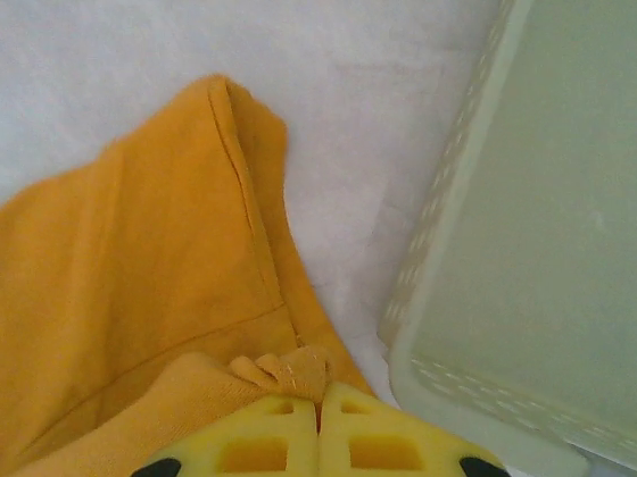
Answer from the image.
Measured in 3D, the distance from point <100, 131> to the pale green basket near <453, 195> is 17.1cm.
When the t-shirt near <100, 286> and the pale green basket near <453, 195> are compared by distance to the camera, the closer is the pale green basket.
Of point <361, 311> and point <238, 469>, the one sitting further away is point <361, 311>.
